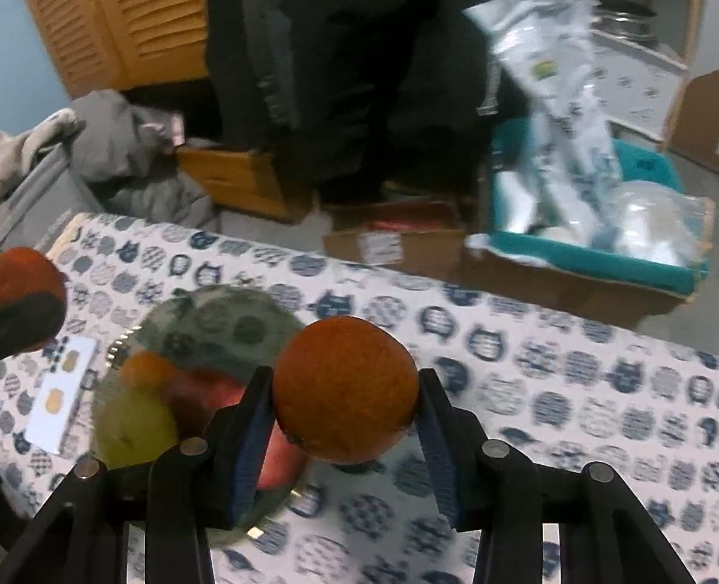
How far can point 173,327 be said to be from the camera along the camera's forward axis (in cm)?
37.7

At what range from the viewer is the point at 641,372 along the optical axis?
0.279 metres

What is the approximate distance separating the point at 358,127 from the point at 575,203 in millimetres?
330

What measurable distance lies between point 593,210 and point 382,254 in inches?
15.76

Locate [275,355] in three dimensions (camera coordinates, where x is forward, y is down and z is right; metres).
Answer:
(0.346, 0.061, -0.080)

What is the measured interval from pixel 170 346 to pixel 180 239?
14.2cm

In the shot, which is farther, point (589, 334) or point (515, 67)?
point (515, 67)

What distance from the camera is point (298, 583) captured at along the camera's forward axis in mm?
209

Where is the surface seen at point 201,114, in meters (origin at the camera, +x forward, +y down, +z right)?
(0.862, -0.485, -0.427)

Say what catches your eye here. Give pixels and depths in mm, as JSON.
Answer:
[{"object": "tablecloth", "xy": [600, 438], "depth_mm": 266}]

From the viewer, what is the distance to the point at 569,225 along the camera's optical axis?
442 mm

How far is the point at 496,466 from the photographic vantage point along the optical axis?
7.1 cm

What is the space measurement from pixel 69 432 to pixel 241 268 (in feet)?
0.960

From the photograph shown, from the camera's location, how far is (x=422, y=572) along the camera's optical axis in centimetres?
22.2

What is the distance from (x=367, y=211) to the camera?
2.545ft

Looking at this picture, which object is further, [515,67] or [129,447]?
[515,67]

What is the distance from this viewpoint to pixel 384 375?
9.9cm

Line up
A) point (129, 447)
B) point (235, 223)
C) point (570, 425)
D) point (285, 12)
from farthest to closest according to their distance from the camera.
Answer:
point (235, 223), point (285, 12), point (570, 425), point (129, 447)
